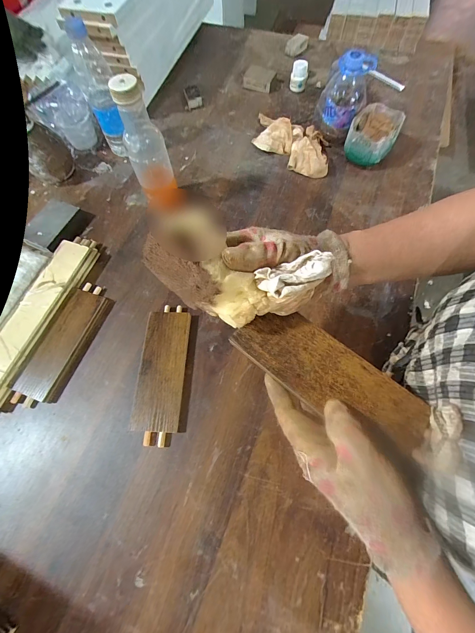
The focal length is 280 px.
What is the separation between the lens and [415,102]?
25.34 inches

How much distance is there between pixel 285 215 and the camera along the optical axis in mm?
537

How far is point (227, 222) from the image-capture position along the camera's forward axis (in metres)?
0.540

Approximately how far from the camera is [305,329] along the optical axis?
0.274 metres

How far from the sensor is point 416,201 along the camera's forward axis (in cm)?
53.3

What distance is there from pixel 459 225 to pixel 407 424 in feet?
0.629

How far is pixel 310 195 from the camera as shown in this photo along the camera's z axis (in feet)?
1.819

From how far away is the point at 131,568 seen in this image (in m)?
0.334

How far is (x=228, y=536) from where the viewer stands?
343mm

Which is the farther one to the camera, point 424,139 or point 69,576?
point 424,139

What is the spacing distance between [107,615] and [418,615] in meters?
0.326

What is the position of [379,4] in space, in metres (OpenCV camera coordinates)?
(0.771, -1.694, 1.533)

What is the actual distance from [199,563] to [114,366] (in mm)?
276

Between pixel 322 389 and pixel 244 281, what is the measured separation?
12.3 centimetres

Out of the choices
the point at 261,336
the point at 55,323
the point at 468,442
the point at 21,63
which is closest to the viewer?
the point at 468,442

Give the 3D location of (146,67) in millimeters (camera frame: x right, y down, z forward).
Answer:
(-204, -559, 633)

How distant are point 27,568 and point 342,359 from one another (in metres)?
0.440

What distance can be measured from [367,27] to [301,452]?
6.342ft

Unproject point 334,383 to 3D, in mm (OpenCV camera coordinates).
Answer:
(87, 60, 255)

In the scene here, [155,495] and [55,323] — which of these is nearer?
[155,495]

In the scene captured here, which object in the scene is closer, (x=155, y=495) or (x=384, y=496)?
(x=384, y=496)

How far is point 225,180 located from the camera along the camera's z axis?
57.5cm

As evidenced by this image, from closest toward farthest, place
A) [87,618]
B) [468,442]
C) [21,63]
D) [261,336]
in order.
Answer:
[468,442], [261,336], [87,618], [21,63]
